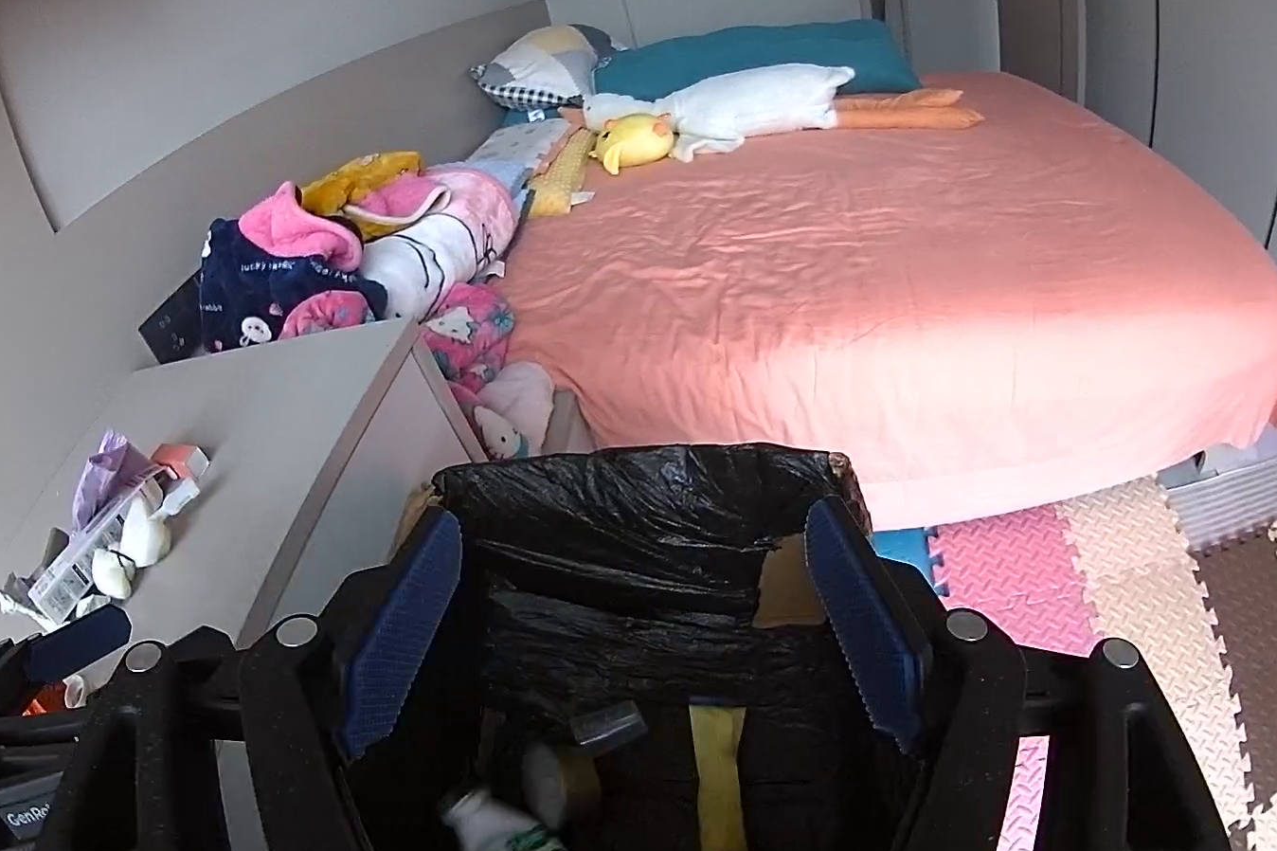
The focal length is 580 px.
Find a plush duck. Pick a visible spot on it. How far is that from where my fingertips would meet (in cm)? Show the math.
Where the fingertips would meet: pixel (639, 523), depth ≈ 12.9 cm
Plush duck: pixel (635, 137), depth ≈ 138.2 cm
Ahead = object depth - fingertip depth = 138.2 - 12.9 = 125.3 cm
Right of the fingertips ≈ 0.0 cm
Down from the fingertips ≈ -59.9 cm
Total distance = √(ahead² + right² + down²) = √(125.3² + 0.0² + (-59.9)²) = 138.9 cm
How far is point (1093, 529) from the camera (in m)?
0.82
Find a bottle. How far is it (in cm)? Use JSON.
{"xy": [503, 843], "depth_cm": 33.0}
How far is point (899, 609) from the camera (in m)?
0.08
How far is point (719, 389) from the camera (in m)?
0.81
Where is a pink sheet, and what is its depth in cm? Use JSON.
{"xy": [1009, 313], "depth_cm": 72.0}
